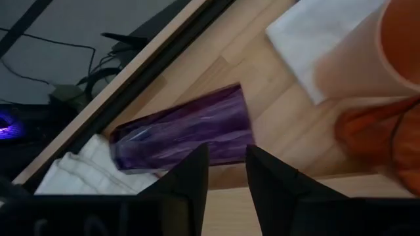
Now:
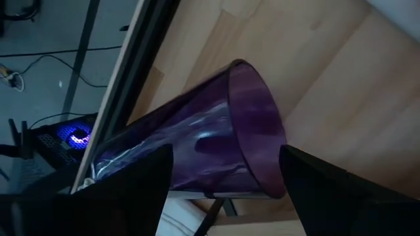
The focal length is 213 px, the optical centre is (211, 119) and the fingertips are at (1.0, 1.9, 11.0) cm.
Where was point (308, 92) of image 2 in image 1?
[260, 116]
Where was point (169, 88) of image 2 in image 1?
[169, 93]
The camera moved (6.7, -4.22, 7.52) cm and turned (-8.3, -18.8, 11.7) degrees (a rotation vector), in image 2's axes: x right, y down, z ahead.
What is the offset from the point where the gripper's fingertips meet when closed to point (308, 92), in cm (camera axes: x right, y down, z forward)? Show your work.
Same point in image 1: (260, 116)
Lens distortion: small
Corrected for the turn = (260, 116) rotated by (8.3, 18.8, -11.7) degrees = (339, 62)
Shift in x = 339 - 308 = 31 px
Pixels from centre = 339 - 211 = 128 px
Depth = (focal length × move right - pixels from centre × move ahead) / shift = (213 × 6.7 - 128 × 7.52) / 31 = (1427.1 - 962.56) / 31 = 464.54 / 31 = 15.0 cm
Right of the camera = (x - centre x) × depth / focal length = (308 - 211) × 15.0 / 213 = 6.8 cm
Down from the camera = (y - centre y) × depth / focal length = (92 - 119) × 15.0 / 213 = -1.9 cm
From the fingertips = (right, down, depth) - fingertips = (6.8, -1.9, 15.0) - (1.0, 1.9, 11.0) = (5.8, -3.8, 4.0) cm
Would the fingertips close on that exact spot? no
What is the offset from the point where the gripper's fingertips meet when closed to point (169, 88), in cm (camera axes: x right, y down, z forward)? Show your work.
Same point in image 1: (169, 93)
Lens distortion: small
Corrected for the turn = (169, 93) rotated by (8.3, 18.8, -11.7) degrees = (231, 64)
Shift in x = 231 - 169 = 62 px
Pixels from centre = 231 - 211 = 20 px
Depth = (focal length × move right - pixels from centre × move ahead) / shift = (213 × 6.7 - 20 × 7.52) / 62 = (1427.1 - 150.4) / 62 = 1276.7 / 62 = 20.6 cm
Right of the camera = (x - centre x) × depth / focal length = (169 - 211) × 20.6 / 213 = -4.1 cm
Down from the camera = (y - centre y) × depth / focal length = (88 - 119) × 20.6 / 213 = -3.0 cm
From the fingertips = (right, down, depth) - fingertips = (-4.1, -3.0, 20.6) - (1.0, 1.9, 11.0) = (-5.1, -4.9, 9.6) cm
Would the fingertips close on that exact spot? no
